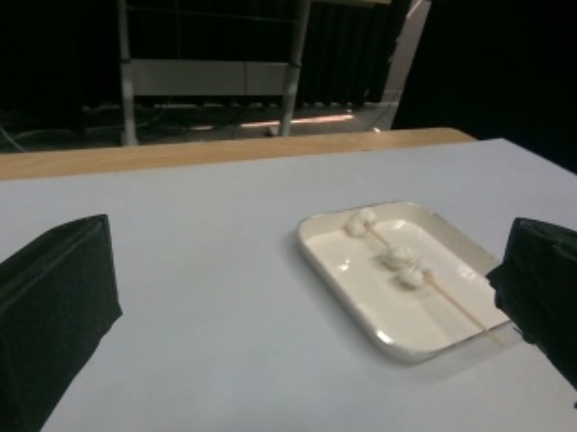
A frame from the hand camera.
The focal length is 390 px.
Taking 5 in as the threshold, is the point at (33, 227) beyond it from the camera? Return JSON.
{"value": true}
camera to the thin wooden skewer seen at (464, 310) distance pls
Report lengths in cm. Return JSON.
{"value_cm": 29.6}
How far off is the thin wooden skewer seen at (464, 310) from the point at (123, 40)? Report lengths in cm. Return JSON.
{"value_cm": 156.5}
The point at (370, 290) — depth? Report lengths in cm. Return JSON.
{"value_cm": 30.2}
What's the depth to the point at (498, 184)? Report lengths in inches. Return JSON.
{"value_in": 19.9}
